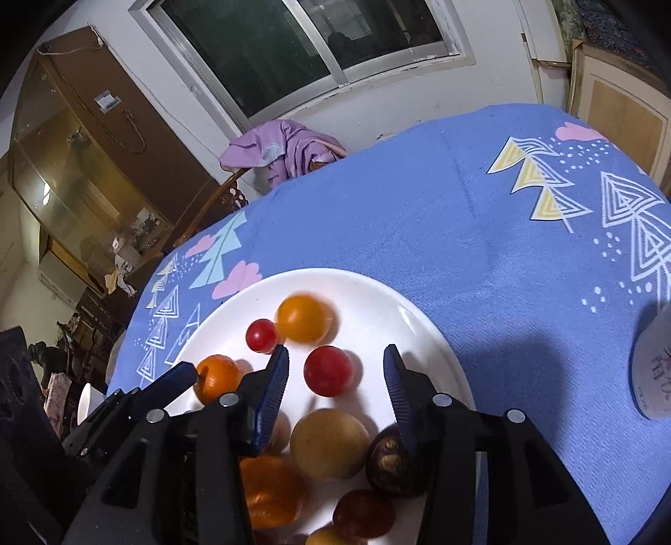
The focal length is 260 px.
**Question:** If I'm looking through this camera, how far away is the cherry tomato @ (327, 369), in centimeters? Tell me briefly.
**Answer:** It's roughly 14.3 centimetres from the lens.

**Question:** If I'm looking through this camera, how far away is the orange fruit @ (220, 375), in centimeters? Tell me briefly.
**Answer:** It's roughly 16.6 centimetres from the lens.

**Question:** If I'm looking through this camera, how far away is the tan round fruit @ (329, 441), in centimeters? Tell me briefly.
**Answer:** It's roughly 10.9 centimetres from the lens.

**Question:** The cherry tomato @ (327, 369) — how wide is it in reality, in centimeters? Tell me briefly.
**Answer:** Around 3.0 centimetres, I'd say.

